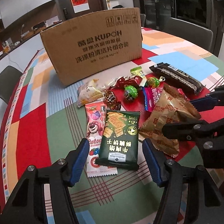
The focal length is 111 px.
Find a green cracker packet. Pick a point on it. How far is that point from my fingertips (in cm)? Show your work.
Where the fingertips would meet: at (115, 141), depth ≈ 13.1 cm
Green cracker packet: at (119, 140), depth ≈ 13.7 cm
Ahead = object depth − fingertip depth = 13.7 − 13.1 = 0.6 cm
Right of the fingertips ≈ 0.6 cm
Down from the fingertips ≈ 0.1 cm
Straight-line distance = √(ahead² + right² + down²) = √(0.6² + 0.6² + 0.1²) = 0.9 cm
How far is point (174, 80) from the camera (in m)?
0.196
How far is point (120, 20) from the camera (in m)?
0.185
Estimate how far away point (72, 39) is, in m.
0.177
